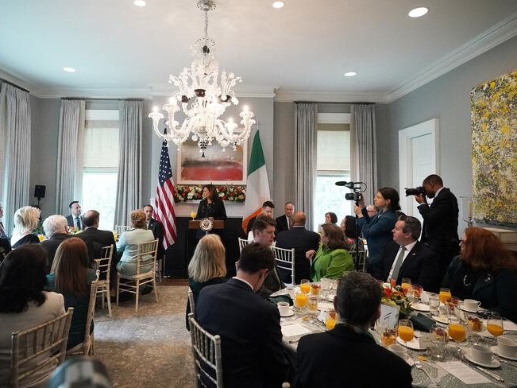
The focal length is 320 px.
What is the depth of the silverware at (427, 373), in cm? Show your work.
Edges: (426, 361), (426, 387)
Physical span ≈ 13.4 cm
Span in the image = 387 − 361 = 26 px
Depth = focal length × physical span ÷ span in the image = 320 × 13.4 ÷ 26 = 164.9 cm
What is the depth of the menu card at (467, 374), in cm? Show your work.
Edges: (436, 363), (491, 382)
Physical span ≈ 29.0 cm
Span in the image = √((491 − 436)² + (382 − 363)²) = 58 px
Depth = focal length × physical span ÷ span in the image = 320 × 29.0 ÷ 58 = 160.0 cm
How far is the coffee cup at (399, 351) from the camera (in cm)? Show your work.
Edges: (390, 345), (408, 357)
Physical span ≈ 12.1 cm
Span in the image = √((408 − 390)² + (357 − 345)²) = 22 px
Depth = focal length × physical span ÷ span in the image = 320 × 12.1 ÷ 22 = 176.0 cm
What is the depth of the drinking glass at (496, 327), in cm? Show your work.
Edges: (495, 314), (495, 339)
Physical span ≈ 15.6 cm
Span in the image = 339 − 314 = 25 px
Depth = focal length × physical span ÷ span in the image = 320 × 15.6 ÷ 25 = 199.7 cm
